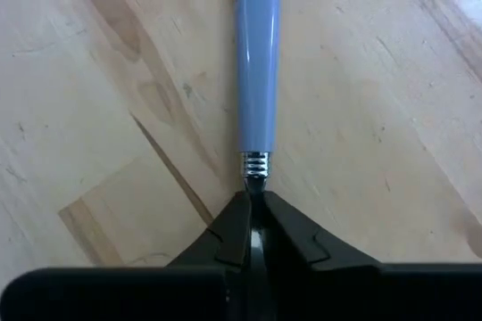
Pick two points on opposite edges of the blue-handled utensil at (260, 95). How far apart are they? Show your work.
True size ≈ 1.4 cm
Edges: (237, 95), (276, 95)
Size in pixels = 276 − 237 = 39 px
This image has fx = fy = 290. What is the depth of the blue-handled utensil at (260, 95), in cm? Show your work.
Depth = focal length × true size / size in pixels = 290 × 1.4 / 39 = 10.4 cm
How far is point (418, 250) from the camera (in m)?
0.11
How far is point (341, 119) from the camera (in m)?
0.11
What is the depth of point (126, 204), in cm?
11.0
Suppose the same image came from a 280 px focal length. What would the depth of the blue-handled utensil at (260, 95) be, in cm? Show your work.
Depth = focal length × true size / size in pixels = 280 × 1.4 / 39 = 10.1 cm
